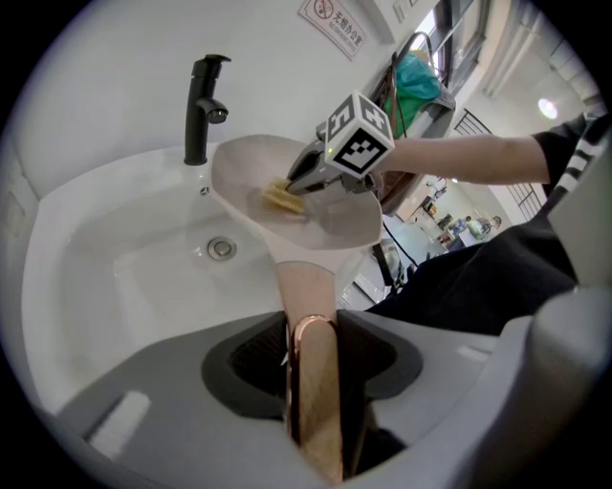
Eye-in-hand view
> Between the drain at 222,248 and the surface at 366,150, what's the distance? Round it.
about 13in
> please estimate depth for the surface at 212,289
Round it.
about 9in
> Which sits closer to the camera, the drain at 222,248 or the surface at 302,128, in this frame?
the drain at 222,248
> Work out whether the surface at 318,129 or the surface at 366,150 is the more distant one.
the surface at 318,129
